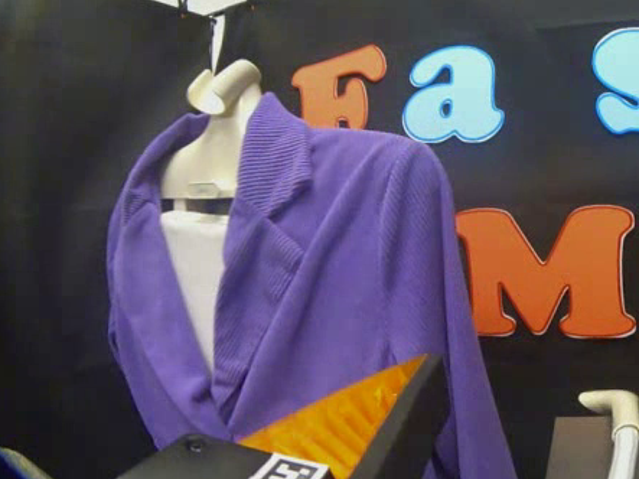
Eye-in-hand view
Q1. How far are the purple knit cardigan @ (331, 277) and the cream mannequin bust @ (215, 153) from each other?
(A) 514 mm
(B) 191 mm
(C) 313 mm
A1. B

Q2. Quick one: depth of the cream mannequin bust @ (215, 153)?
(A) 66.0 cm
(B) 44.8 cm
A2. B

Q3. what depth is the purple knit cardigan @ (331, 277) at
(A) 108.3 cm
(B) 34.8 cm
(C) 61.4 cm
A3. B

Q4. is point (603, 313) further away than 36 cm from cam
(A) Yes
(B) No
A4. A

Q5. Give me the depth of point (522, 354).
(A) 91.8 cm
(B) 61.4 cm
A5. A

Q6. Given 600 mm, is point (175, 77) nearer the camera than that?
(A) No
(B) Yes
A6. A

